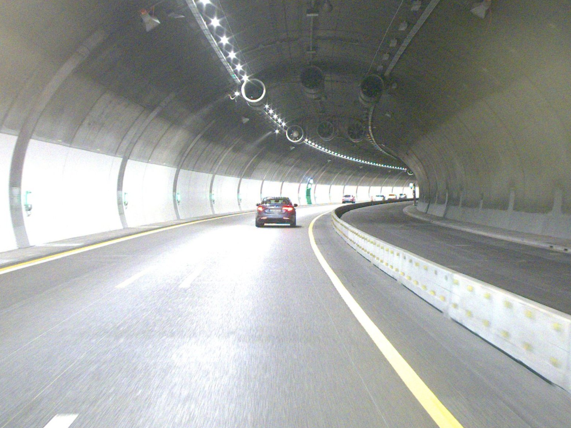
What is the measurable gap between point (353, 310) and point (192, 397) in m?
7.20

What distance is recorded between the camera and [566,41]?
35039 mm

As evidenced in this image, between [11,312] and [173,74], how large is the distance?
32.8 m

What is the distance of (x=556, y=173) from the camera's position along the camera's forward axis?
46.5m

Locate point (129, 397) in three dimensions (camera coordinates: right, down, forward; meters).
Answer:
(-1.17, 1.37, 9.45)

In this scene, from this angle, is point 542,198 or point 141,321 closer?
point 141,321

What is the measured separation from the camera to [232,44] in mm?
49690

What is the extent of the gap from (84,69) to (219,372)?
2548 centimetres

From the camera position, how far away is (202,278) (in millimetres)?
22227

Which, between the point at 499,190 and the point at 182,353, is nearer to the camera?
the point at 182,353

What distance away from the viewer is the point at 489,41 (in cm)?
4187

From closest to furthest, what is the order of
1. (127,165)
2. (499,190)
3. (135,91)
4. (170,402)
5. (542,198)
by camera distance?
(170,402) → (135,91) → (542,198) → (127,165) → (499,190)

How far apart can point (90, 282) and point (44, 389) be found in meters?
11.5

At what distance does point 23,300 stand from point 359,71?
4993 cm

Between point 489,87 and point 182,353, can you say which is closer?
point 182,353

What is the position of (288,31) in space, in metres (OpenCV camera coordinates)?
(0.12, -7.33, 51.10)

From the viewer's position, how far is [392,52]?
5592 centimetres

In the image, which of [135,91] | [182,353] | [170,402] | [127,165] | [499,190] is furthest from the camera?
[499,190]

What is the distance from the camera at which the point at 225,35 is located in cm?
4617

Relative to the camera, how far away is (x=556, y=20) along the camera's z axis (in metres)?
33.7

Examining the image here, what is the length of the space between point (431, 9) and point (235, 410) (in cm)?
3374

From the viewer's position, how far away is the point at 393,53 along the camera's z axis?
56005 mm

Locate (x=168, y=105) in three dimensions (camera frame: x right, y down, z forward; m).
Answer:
(-5.01, -4.60, 53.86)
